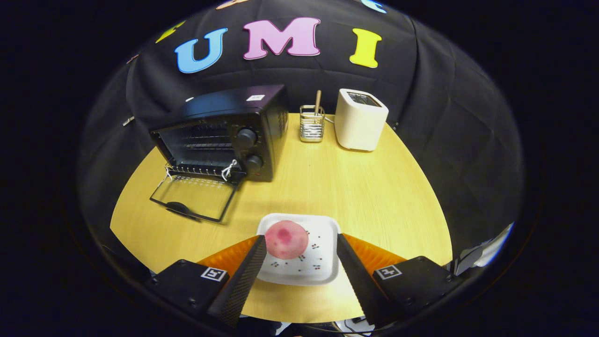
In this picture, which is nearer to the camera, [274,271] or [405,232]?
[274,271]

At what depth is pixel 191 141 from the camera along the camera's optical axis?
1.288ft

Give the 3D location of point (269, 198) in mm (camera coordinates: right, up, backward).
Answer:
(-74, -60, -327)

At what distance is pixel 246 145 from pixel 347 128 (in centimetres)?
28.1

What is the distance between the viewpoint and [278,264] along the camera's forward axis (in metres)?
0.22

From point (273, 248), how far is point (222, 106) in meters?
0.33

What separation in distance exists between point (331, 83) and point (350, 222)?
717 millimetres

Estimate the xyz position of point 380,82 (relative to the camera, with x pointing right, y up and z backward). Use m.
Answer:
(0.418, 0.576, -0.606)

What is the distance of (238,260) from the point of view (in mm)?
89

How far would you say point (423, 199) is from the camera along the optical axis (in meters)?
0.31

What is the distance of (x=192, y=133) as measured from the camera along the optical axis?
397 mm

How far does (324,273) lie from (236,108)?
1.201 feet

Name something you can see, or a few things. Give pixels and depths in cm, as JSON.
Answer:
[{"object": "opened toaster oven", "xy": [220, 135], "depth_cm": 40.4}, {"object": "counter", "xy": [374, 196], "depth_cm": 32.8}, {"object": "food", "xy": [286, 240], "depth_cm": 25.6}]

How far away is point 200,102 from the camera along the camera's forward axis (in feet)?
0.97

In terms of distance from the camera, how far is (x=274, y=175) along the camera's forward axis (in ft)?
1.23

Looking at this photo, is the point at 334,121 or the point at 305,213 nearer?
the point at 305,213

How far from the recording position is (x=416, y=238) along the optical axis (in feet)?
0.79

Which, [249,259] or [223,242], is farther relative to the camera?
[223,242]
